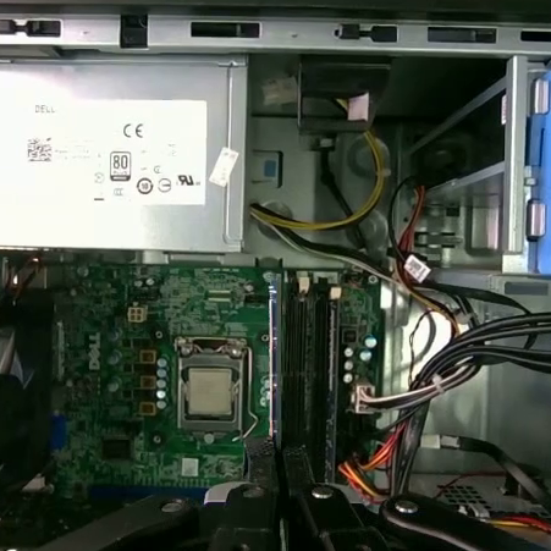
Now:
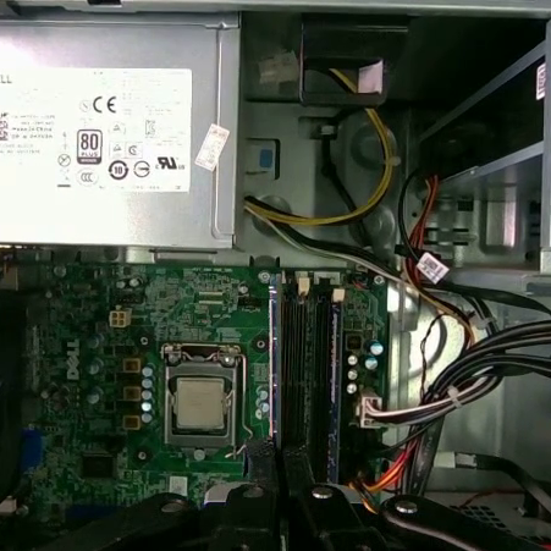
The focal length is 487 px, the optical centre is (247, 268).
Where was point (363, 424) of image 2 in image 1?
[358, 410]
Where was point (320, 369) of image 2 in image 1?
[319, 360]
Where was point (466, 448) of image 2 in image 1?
[451, 431]
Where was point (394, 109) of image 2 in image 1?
[387, 123]
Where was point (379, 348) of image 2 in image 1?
[373, 342]
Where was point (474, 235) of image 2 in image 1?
[460, 238]
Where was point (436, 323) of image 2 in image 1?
[425, 318]
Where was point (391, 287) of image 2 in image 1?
[384, 286]
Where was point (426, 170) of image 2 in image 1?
[416, 179]
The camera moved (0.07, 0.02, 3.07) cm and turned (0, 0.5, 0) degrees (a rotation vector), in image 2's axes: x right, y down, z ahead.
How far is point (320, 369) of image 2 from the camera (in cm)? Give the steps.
Same point in image 1: (319, 360)
Lens distortion: small
Without the rotation = (319, 360) rotated by (0, -0.5, 0) degrees = (315, 360)
Shift in y = 360 - 369 = -9 px, too small to triangulate
Depth ≈ 30.2 cm
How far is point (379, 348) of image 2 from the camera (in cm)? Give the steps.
Same point in image 1: (373, 342)
Lens distortion: small
Without the rotation = (373, 342) rotated by (0, -0.5, 0) degrees = (368, 342)
Shift in x = 368 - 379 = -11 px
Pixels from centre = 368 - 247 = 121 px
Depth = (focal length · move right - pixels from centre · move ahead) / shift = (487 · 0.07 - 121 · 3.07) / (-11) = (34.09 - 371.47) / (-11) = -337.38 / (-11) = 30.7 cm
